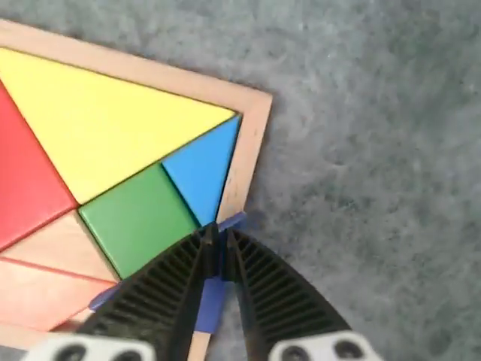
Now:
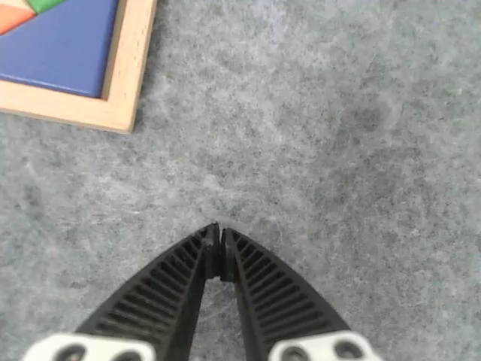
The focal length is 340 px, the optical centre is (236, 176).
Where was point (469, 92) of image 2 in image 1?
out of view
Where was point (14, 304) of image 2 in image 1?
out of view
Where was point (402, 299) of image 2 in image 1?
out of view
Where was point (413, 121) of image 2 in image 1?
out of view
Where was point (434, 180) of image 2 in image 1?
out of view
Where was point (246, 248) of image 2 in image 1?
on the gripper
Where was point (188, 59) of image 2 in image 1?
hidden
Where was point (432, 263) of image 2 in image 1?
out of view
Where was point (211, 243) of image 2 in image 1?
on the gripper
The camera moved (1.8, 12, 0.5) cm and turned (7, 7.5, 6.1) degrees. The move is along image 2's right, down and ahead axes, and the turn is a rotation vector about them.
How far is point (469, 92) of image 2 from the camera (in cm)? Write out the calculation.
Same point in image 1: out of view, so can't triangulate
Estimated depth ≈ 15.6 cm
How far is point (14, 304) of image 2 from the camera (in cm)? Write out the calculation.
Same point in image 1: out of view, so can't triangulate
Estimated depth ≈ 12.3 cm
